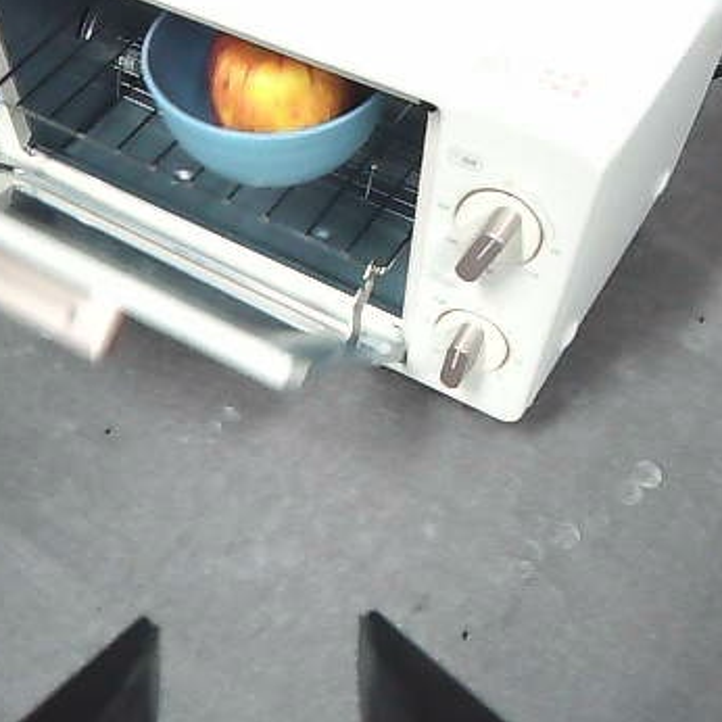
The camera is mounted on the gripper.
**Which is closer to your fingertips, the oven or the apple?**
oven

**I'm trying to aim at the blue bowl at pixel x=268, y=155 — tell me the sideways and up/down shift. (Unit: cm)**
right by 0.6, up by 3.1

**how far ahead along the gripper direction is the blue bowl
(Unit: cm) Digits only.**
33.1

